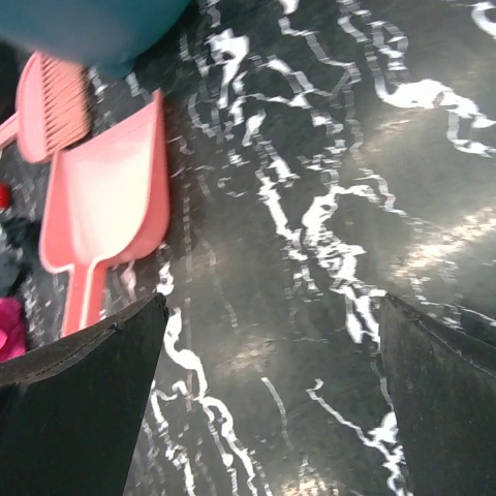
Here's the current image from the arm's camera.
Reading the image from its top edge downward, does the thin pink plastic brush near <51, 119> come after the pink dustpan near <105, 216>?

no

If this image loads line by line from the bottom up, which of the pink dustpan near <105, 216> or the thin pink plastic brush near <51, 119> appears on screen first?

the pink dustpan

